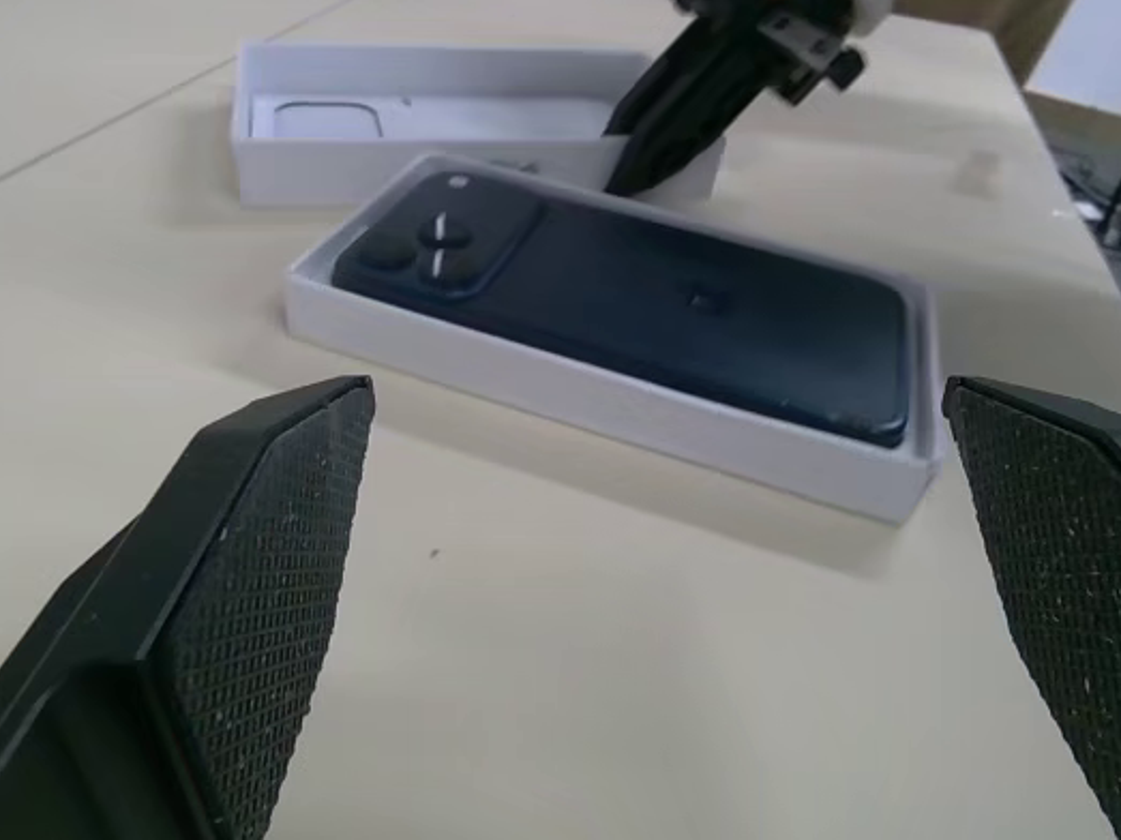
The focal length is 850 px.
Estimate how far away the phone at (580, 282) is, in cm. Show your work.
Real size ≈ 15.6 cm
Edges: (369, 226), (909, 371)
Size in the image = √((909 − 369)² + (371 − 226)²) = 559 px
Depth = focal length × real size / size in the image = 850 × 15.6 / 559 = 23.7 cm
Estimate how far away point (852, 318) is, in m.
0.242
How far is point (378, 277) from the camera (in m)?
0.225
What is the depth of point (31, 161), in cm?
29.8
